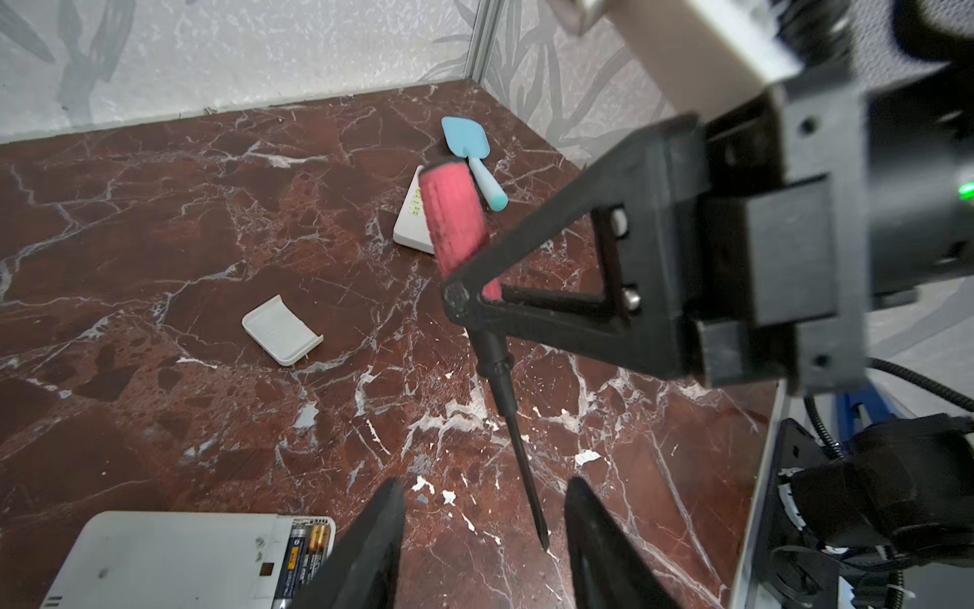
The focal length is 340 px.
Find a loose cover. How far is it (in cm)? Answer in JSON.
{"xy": [282, 331], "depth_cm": 28.9}
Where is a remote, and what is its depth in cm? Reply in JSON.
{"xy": [173, 564], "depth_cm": 19.5}
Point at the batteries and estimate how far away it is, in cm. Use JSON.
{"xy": [305, 547], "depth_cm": 21.6}
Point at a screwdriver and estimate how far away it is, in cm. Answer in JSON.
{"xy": [455, 222], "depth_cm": 12.3}
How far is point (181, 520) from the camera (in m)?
0.205
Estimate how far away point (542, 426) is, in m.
0.320
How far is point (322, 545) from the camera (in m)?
0.218
